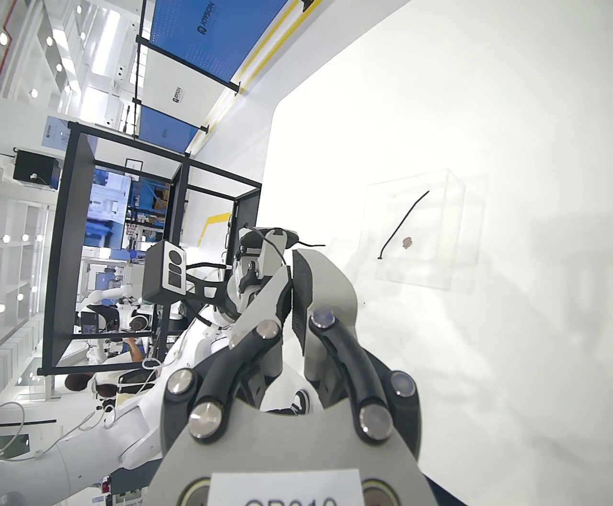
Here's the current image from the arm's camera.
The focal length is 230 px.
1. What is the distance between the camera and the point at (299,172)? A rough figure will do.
486 millimetres
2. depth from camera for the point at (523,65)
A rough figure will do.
191 millimetres
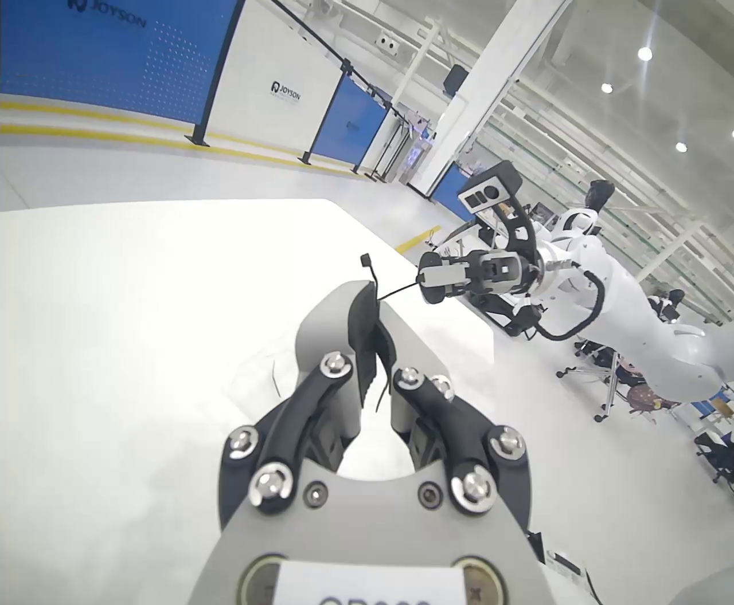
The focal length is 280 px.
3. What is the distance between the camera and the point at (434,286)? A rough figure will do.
304 millimetres
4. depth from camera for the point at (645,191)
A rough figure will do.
3816 millimetres
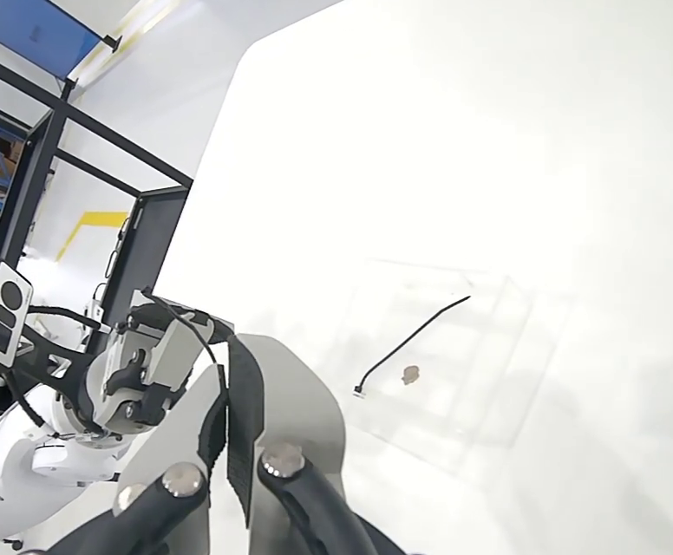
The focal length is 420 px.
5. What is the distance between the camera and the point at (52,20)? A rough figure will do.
3337 millimetres
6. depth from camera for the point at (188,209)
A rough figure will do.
580 millimetres
